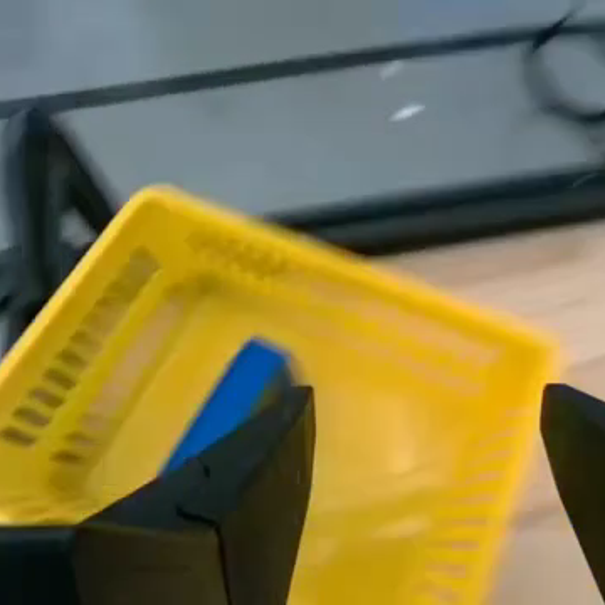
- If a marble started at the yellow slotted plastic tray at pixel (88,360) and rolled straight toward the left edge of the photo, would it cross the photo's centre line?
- no
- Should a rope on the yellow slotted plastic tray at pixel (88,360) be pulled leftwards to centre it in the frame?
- no
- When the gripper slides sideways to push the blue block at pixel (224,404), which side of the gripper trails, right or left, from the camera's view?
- right
